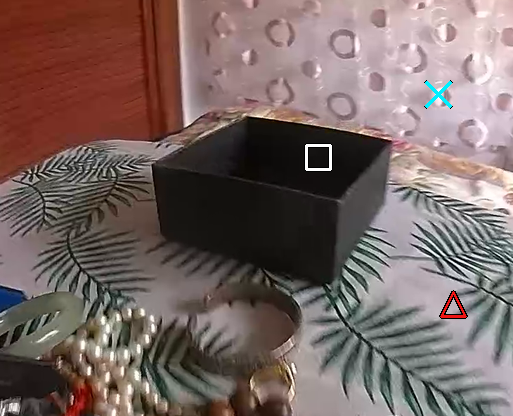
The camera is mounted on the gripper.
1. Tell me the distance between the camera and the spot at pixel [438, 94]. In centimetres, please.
190.8 centimetres
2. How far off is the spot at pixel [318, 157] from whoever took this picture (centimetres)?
34.6 centimetres
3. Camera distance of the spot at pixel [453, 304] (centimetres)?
23.9 centimetres
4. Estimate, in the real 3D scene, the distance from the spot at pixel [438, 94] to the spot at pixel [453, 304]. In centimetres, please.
193.1 centimetres
